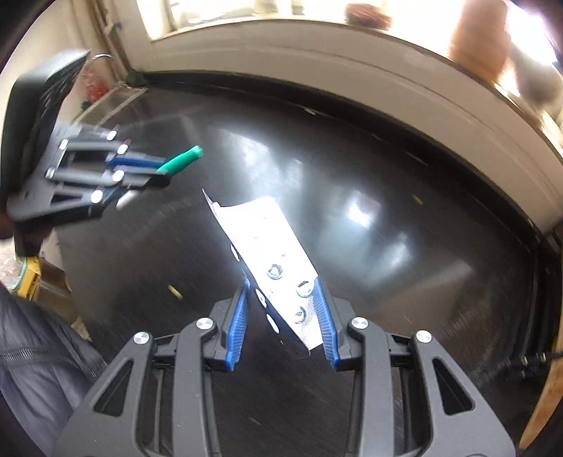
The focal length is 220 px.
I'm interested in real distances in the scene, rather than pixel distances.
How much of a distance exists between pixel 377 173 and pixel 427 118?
0.435 feet

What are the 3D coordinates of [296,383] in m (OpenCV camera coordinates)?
(0.012, 0.145, 0.169)

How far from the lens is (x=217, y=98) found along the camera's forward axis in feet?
1.352

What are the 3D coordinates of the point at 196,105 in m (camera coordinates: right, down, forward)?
(-0.199, -0.285, 0.407)

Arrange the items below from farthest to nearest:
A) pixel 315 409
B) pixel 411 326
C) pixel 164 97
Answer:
pixel 164 97 > pixel 411 326 > pixel 315 409

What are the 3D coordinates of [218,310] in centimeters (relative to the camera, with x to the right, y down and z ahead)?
(-2.9, 3.6, 9.0)

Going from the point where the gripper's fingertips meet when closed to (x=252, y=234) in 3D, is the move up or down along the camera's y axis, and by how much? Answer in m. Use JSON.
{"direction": "up", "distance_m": 0.034}

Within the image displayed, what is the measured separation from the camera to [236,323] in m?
0.084

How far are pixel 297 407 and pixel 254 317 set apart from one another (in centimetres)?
10.5

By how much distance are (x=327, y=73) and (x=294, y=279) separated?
1.147ft

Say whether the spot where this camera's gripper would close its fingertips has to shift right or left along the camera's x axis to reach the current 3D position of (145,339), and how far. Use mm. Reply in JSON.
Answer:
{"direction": "left", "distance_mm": 54}

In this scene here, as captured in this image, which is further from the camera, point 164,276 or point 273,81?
point 273,81

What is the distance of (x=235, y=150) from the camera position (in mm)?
315

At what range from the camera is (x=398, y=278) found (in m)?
0.210

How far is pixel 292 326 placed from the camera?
0.401ft

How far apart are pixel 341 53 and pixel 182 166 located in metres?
0.299

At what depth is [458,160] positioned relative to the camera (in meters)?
0.244

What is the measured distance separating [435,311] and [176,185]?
0.383 metres

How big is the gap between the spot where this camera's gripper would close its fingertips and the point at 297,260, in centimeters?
2.1

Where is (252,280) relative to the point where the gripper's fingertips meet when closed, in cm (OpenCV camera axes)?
(-2.0, -0.5, 0.1)

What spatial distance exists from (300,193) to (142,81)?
2.841ft

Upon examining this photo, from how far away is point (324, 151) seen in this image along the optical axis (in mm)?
303

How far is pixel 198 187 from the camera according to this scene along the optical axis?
0.284 meters

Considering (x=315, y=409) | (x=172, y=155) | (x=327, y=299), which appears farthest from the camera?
(x=172, y=155)

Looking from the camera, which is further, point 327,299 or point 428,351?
point 327,299

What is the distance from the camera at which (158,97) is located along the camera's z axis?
478 millimetres

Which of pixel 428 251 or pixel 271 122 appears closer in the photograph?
pixel 428 251
